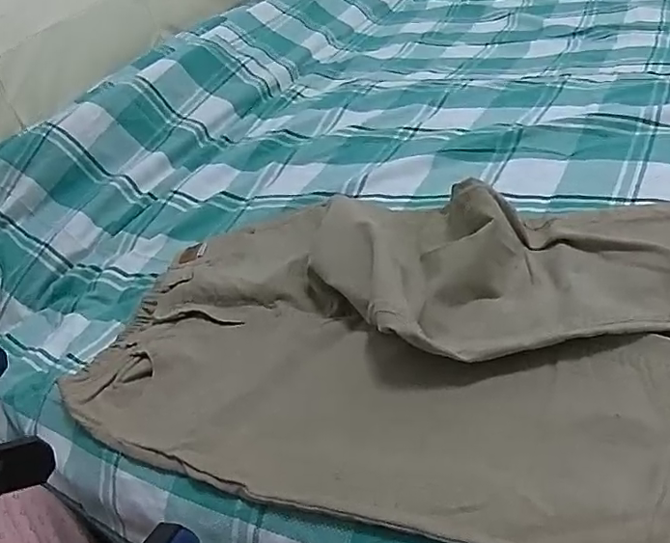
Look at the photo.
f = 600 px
[request] Pixel (x=255, y=46) or pixel (x=247, y=224), which one's closer?
[reply] pixel (x=247, y=224)
[request] Which of these two is further from the camera: pixel (x=37, y=405), pixel (x=449, y=516)?
[reply] pixel (x=37, y=405)
[request] Kindly provide the distance between pixel (x=449, y=516) and pixel (x=247, y=224). Round it.
[reply] 21 inches
[request] Give the depth of pixel (x=501, y=417) relative to the camera. Round it.
[reply] 16 inches
[request] Between pixel (x=255, y=46) and pixel (x=501, y=417), what's the distance? Round it.
[reply] 41 inches
